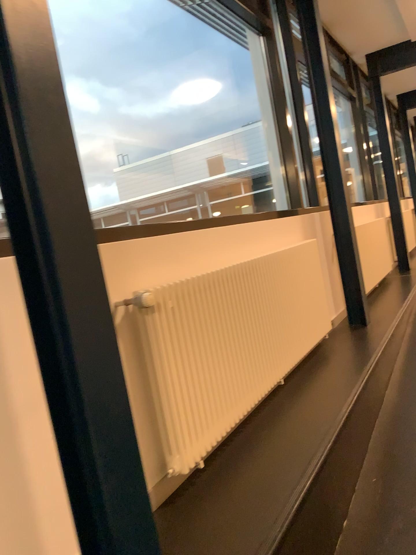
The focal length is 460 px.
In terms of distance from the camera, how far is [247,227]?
289 cm

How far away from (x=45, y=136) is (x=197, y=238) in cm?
121

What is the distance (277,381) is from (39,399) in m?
1.68

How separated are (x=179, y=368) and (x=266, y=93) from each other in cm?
295

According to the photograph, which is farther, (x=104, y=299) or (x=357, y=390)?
(x=357, y=390)

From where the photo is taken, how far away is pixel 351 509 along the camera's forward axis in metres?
2.14

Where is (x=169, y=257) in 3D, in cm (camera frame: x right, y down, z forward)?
(-17, -6, 211)

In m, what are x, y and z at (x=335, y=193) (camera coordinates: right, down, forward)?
(1.14, -0.69, 4.07)

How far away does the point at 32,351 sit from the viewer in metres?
1.35

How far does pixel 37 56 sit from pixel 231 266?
1.46 m

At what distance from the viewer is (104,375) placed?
1.25 meters

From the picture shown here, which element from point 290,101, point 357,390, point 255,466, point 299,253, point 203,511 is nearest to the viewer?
point 203,511

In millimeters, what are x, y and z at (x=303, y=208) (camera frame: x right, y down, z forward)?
(833, -547, 3973)

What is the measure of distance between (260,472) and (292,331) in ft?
4.14

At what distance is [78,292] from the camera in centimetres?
121

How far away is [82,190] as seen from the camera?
4.07 feet

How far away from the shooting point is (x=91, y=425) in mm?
1241

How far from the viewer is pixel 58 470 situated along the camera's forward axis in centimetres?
138

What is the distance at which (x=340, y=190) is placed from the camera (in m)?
4.10

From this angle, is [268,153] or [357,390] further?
[268,153]

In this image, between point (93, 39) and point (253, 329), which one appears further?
point (93, 39)

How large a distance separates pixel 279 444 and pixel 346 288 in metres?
2.25

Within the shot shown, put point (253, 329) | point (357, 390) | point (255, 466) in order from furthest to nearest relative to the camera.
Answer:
1. point (357, 390)
2. point (253, 329)
3. point (255, 466)
